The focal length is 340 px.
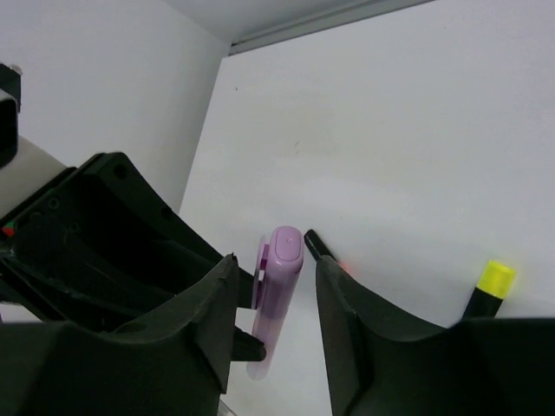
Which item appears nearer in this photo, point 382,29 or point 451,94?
point 451,94

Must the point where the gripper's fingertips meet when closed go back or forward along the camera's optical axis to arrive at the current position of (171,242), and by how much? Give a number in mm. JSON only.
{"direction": "forward", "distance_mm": 30}

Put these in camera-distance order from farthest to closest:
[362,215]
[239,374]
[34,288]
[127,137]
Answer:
[127,137] > [239,374] > [362,215] > [34,288]

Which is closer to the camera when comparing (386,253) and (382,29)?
(386,253)

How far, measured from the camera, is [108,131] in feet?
2.649

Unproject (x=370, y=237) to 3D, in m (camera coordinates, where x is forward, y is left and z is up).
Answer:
(0.467, -0.119, -0.034)

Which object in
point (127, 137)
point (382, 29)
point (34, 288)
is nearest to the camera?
point (34, 288)

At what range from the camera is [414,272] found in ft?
1.364

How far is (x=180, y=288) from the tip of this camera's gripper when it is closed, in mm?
81

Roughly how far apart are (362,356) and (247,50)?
0.863 metres

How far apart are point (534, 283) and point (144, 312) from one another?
1.172 ft

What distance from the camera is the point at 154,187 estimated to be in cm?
90.4

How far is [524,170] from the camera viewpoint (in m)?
0.356

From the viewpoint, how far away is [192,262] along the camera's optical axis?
183mm

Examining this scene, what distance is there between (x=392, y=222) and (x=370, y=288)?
0.092m

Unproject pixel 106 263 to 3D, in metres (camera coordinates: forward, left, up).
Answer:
(0.154, 0.081, -0.024)

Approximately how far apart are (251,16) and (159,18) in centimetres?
24.5

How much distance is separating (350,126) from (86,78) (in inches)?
24.32

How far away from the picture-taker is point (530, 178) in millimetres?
351

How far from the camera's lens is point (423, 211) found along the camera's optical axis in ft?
1.388

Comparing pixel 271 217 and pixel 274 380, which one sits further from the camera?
pixel 271 217

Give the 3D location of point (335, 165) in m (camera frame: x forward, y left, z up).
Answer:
(0.536, -0.080, 0.072)

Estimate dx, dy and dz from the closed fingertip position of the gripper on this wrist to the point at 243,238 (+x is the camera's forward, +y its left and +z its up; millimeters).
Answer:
(508, 75, -29)

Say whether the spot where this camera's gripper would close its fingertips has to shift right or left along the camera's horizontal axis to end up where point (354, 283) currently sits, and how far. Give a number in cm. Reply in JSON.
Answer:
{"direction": "right", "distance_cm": 2.5}

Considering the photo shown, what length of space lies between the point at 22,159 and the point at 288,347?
1.499 feet

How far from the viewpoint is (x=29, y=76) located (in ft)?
2.269

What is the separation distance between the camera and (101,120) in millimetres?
794
